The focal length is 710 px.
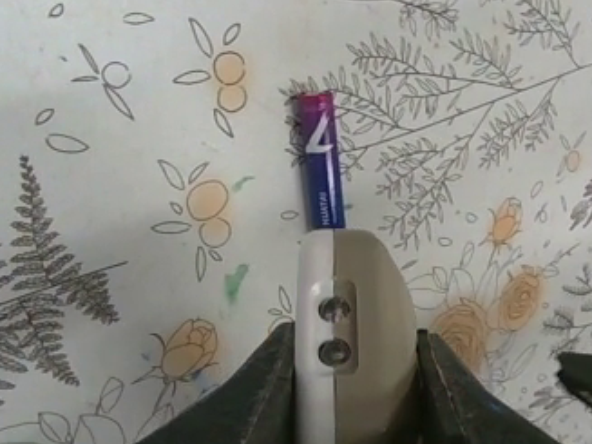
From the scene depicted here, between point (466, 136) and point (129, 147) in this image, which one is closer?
point (129, 147)

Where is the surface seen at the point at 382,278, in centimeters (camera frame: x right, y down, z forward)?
(1.5, 1.0, 12.3)

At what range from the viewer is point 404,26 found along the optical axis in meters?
0.23

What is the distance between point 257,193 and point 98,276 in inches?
2.01

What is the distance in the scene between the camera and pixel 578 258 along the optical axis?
315 mm

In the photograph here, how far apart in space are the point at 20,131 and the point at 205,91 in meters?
0.05

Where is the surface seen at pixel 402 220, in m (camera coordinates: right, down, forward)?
(0.038, -0.001, 0.247)

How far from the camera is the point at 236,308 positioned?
0.21 meters

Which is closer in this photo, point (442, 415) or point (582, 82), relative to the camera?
point (442, 415)

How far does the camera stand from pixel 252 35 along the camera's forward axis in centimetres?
20.1

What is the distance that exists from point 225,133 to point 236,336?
6.1 cm

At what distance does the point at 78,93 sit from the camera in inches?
7.01

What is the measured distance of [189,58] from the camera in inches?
7.55

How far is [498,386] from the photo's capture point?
0.30 meters

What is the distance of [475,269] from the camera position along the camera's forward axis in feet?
0.90

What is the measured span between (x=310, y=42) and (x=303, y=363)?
0.12 m

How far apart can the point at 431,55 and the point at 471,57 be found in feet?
0.07

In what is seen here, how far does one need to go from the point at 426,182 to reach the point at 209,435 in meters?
0.17

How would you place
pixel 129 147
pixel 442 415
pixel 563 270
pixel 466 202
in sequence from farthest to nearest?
pixel 563 270, pixel 466 202, pixel 129 147, pixel 442 415

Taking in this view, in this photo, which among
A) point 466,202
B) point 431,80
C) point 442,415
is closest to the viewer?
point 442,415

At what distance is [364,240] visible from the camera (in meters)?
0.13

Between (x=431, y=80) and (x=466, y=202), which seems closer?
(x=431, y=80)

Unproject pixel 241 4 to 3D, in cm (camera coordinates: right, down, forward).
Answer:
(-1.4, -5.8, 19.7)
